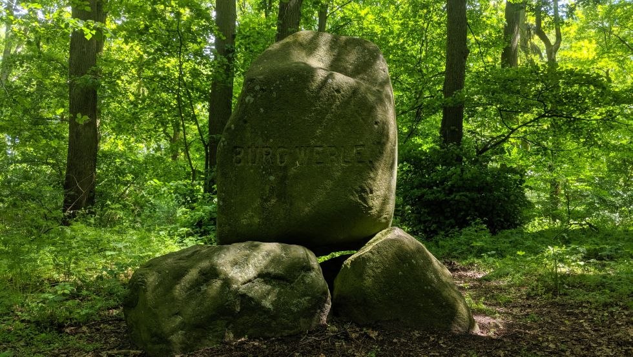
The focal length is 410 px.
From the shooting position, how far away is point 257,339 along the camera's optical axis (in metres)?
3.38

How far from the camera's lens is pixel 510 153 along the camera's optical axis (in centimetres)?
1095

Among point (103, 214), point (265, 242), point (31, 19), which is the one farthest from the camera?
point (103, 214)

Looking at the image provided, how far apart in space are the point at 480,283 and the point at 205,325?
13.0 feet

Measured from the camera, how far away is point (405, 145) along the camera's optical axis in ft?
32.2

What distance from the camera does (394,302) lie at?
373 centimetres

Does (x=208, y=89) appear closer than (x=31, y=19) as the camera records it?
No

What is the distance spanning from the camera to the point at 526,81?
28.0ft

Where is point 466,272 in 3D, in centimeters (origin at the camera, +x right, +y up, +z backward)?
(230, -145, -630)

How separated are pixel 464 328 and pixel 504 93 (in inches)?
265

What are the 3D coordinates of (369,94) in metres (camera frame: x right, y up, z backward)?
(0.54, 0.87, -4.24)

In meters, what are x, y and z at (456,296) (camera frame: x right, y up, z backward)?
(1.30, -1.09, -3.80)

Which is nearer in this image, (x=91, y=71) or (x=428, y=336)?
(x=428, y=336)

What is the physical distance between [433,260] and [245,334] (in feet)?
6.15

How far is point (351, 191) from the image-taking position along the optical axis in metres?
3.99

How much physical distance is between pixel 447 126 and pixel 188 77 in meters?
6.45

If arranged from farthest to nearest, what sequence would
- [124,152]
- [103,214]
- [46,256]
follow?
[124,152] > [103,214] > [46,256]

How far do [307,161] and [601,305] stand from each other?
11.1ft

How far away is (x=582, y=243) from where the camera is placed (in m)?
6.87

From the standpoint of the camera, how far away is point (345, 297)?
378cm

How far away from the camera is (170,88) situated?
982 centimetres

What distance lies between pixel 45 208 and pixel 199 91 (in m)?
4.65

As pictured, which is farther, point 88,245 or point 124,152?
point 124,152
